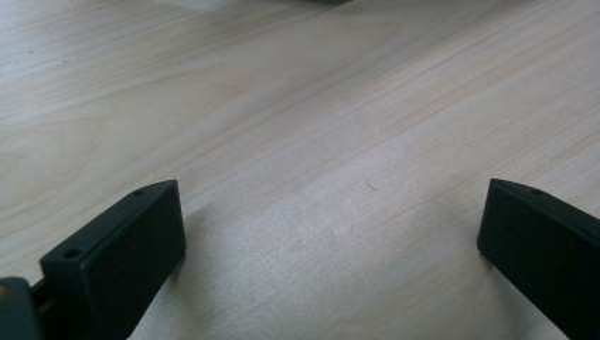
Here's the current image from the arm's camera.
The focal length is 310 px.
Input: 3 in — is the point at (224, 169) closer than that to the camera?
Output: no
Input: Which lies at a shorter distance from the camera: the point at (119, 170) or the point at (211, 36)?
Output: point at (119, 170)
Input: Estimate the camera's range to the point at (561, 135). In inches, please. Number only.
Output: 5.4
